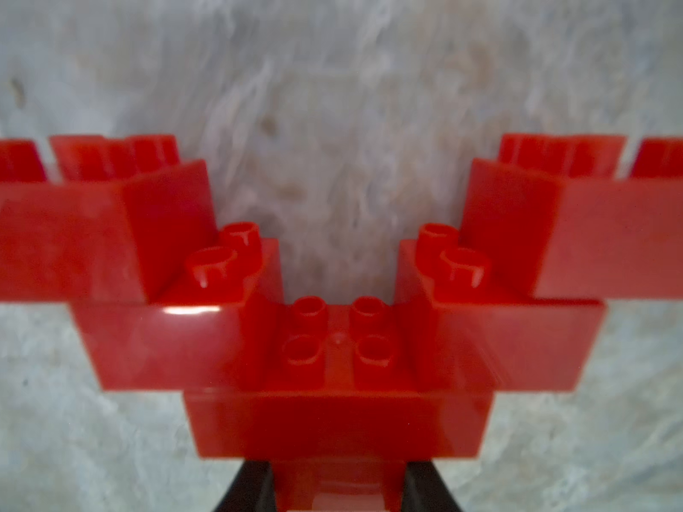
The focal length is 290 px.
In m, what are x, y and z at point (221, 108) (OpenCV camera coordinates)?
(-0.033, -0.038, 0.079)

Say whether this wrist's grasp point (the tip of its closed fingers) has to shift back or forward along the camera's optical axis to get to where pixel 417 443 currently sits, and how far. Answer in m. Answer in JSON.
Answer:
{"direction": "back", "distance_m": 0.032}

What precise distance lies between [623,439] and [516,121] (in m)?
0.12

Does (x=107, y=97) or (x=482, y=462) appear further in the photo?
(x=482, y=462)

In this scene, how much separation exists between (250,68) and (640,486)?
0.20 metres

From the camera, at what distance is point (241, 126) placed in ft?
0.26

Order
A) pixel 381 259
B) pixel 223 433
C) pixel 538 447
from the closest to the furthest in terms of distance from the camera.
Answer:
pixel 223 433 → pixel 381 259 → pixel 538 447

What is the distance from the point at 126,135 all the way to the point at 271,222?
4.6 centimetres

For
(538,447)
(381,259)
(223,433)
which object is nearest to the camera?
(223,433)

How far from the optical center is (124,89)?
79 millimetres

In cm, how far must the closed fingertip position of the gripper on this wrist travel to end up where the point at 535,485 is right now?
9.0

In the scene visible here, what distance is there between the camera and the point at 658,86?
0.243 ft

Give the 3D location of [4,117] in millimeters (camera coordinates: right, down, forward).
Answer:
(-96, -37, 82)

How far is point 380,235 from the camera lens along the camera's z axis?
8.8cm

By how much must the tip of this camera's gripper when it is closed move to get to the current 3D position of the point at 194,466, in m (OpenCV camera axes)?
(-0.063, 0.032, 0.026)

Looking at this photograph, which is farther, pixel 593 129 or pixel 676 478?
pixel 676 478

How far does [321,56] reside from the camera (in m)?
0.07

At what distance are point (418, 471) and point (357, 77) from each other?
0.300ft

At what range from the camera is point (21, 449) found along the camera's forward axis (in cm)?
12.3

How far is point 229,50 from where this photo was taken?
7.5 cm

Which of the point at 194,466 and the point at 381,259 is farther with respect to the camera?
the point at 194,466

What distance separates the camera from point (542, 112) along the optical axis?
77 millimetres

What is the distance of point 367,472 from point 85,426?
122mm

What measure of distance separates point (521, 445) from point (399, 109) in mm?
125

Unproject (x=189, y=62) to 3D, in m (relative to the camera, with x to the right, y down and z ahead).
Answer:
(-0.040, -0.048, 0.076)

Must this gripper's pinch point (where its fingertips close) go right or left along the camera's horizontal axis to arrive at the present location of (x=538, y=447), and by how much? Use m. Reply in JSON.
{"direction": "right", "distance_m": 0.076}

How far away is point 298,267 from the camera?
0.09 m
